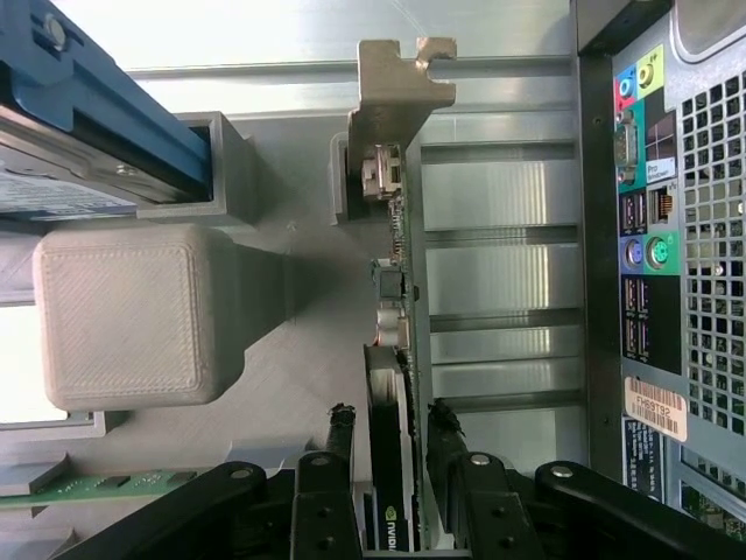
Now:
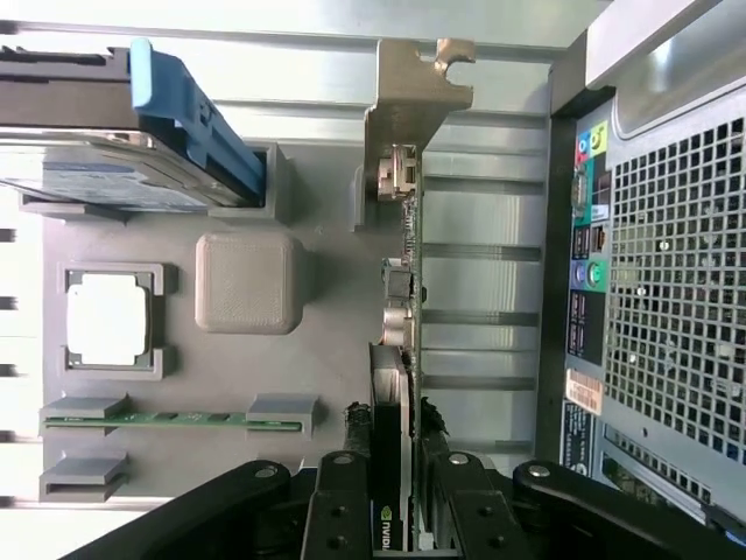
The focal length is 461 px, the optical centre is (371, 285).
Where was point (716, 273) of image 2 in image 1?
out of view
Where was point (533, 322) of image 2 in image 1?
[575, 320]
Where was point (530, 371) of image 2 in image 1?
[576, 382]
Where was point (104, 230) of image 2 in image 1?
[19, 249]
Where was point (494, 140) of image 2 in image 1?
[505, 94]
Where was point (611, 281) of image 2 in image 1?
[688, 260]
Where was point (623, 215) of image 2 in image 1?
[700, 167]
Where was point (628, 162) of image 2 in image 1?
[705, 93]
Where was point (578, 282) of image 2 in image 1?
[633, 265]
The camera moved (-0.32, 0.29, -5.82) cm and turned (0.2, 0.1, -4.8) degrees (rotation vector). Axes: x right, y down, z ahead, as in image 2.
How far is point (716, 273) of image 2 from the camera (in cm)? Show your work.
Match in image 1: out of view, so can't triangulate
Depth: about 15.6 cm
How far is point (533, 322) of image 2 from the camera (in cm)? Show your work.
Match in image 1: (575, 320)
Lens distortion: small
Corrected for the turn = (575, 320) rotated by (-0.2, -0.1, 4.8) degrees = (570, 338)
Shift in x = 570 - 533 = 37 px
Pixels from centre = 570 - 371 = 199 px
Depth = (focal length * move right - pixels from centre * move ahead) / shift = (461 * (-0.32) - 199 * (-5.82)) / 37 = (-147.52 - (-1158.18)) / 37 = 1010.66 / 37 = 27.3 cm
